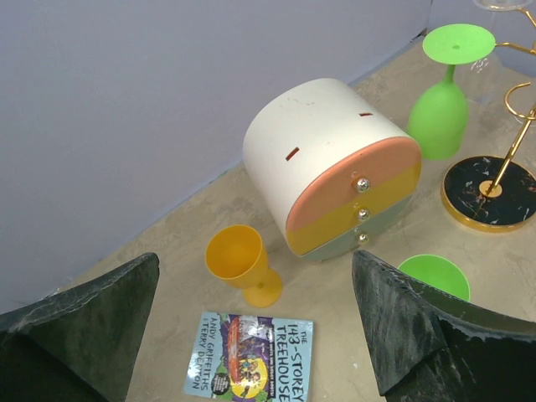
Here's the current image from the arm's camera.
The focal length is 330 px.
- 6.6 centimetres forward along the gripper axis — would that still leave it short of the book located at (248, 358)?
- yes
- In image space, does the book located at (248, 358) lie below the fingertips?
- Yes.
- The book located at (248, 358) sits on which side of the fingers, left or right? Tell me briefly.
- The book located at (248, 358)? left.
